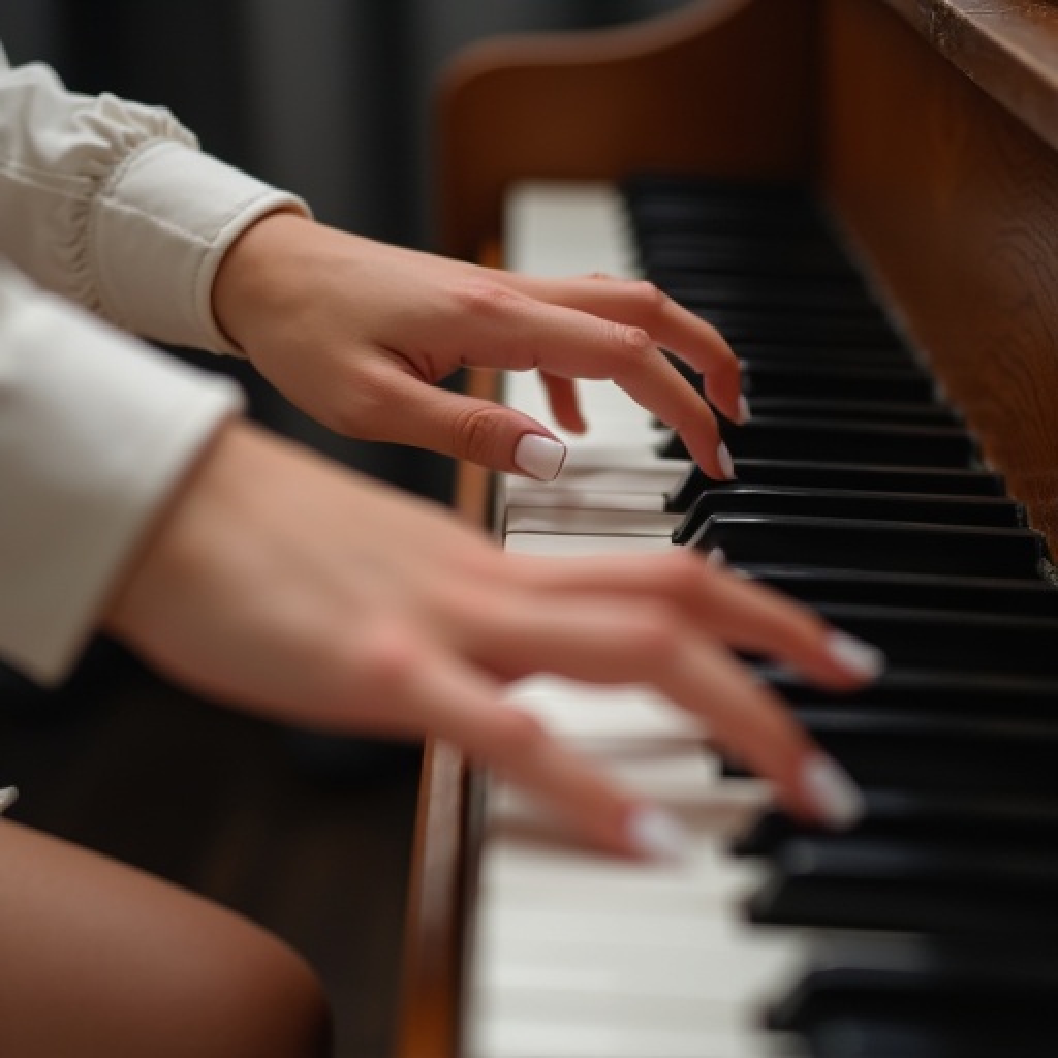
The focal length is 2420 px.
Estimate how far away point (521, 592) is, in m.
0.530
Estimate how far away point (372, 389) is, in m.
0.699
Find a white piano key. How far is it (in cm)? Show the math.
Position in the image: (604, 711)
Edge pixels: (507, 695), (705, 728)
Size in pixels = √((705 − 507)² + (728 − 695)²) = 201 px
Physical size ≈ 4.9 cm
Distance from the camera = focal length × physical size / size in pixels = 2420 × 4.9 / 201 = 59.0 cm
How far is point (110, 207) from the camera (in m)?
0.754
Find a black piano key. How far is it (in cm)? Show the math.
Position in the image: (850, 507)
Edge pixels: (693, 507), (1023, 511)
Size in pixels = √((1023 − 693)² + (511 − 507)²) = 330 px
Physical size ≈ 9.3 cm
Distance from the camera = focal length × physical size / size in pixels = 2420 × 9.3 / 330 = 68.2 cm
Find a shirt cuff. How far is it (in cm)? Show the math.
Position in the image: (172, 240)
Edge pixels: (139, 333), (203, 153)
Size in pixels = √((203 − 139)² + (333 − 153)²) = 191 px
Physical size ≈ 5.9 cm
Distance from the camera = focal length × physical size / size in pixels = 2420 × 5.9 / 191 = 74.8 cm
